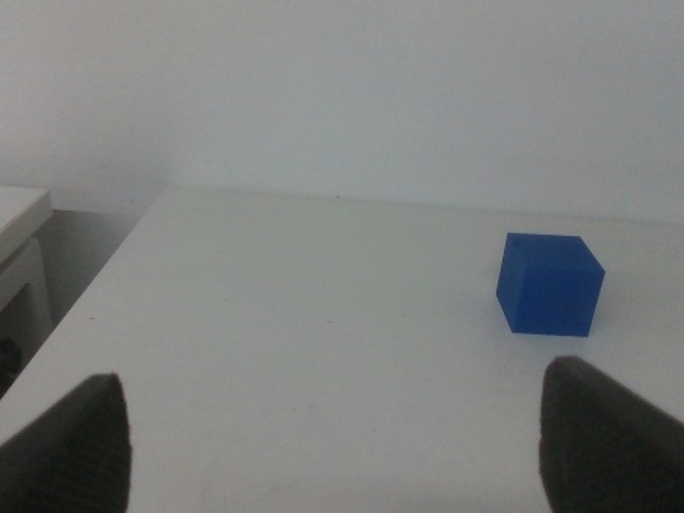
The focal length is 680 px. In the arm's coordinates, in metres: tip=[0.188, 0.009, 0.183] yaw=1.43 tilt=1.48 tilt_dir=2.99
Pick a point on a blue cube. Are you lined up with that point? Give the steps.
Blue cube: pixel (548, 283)
Where the gripper would land if it went straight down: below the picture
Gap right in the picture ≈ 0.152 m
Gap up in the picture ≈ 0.292 m
Picture right, in the arm's axes = (cos(yaw), sin(yaw)) = (cos(1.43), sin(1.43)) = (0.140, 0.990)
Picture up, in the arm's axes = (-sin(yaw), cos(yaw)) = (-0.990, 0.140)
Move = gap right × picture right + gap up × picture up = 0.152 × (0.140, 0.990) + 0.292 × (-0.990, 0.140) = (-0.268, 0.191) m
Target = tip + move = (0.188, 0.009) + (-0.268, 0.191) = (-0.080, 0.200) m
Distance to move = √((-0.268)² + 0.191²) = 0.329 m
Lined up (within 0.02 m)? 0.329 ≥ 0.02, so no
